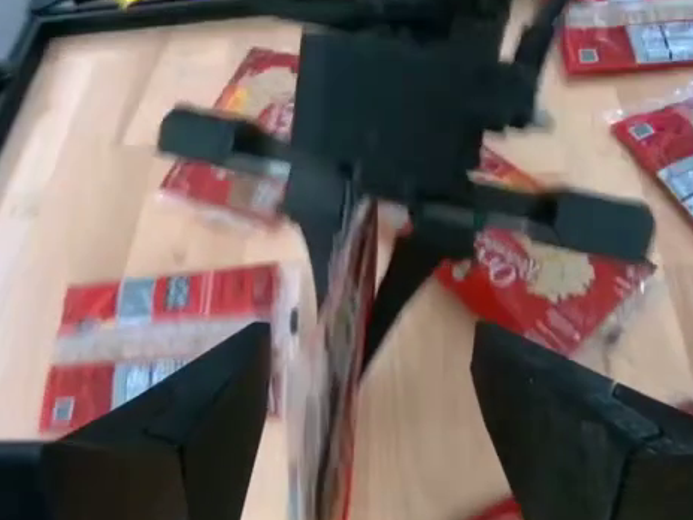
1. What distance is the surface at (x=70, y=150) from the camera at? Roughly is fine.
around 446mm
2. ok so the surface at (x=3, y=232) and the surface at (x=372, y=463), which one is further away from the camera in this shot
the surface at (x=3, y=232)
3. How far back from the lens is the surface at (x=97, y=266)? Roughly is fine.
around 381mm
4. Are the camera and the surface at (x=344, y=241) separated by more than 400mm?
no
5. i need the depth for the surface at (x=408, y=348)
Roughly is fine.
around 316mm
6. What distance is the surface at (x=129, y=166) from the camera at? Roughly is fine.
around 425mm
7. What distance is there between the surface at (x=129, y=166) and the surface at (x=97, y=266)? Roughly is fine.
around 99mm
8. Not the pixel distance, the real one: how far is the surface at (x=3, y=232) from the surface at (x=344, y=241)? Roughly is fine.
around 374mm
